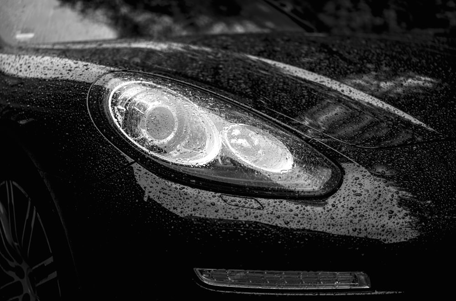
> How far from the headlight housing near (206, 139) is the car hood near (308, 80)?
42 centimeters
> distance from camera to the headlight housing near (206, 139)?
142 centimeters
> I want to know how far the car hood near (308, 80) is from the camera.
171 centimeters
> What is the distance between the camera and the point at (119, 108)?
146 centimeters
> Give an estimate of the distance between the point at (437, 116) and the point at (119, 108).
77 centimeters
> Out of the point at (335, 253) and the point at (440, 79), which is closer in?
the point at (335, 253)
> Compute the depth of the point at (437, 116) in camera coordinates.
155 centimeters
